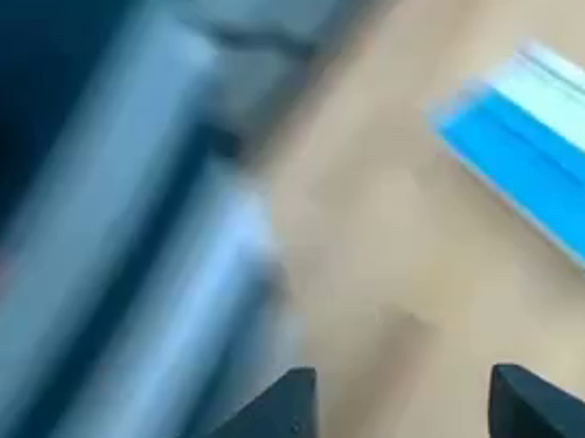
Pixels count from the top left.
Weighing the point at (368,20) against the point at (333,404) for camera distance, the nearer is the point at (333,404).
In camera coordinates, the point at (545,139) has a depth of 41.8 cm.
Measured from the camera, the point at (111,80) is 24.1 cm away.
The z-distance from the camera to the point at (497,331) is 39.1 cm.
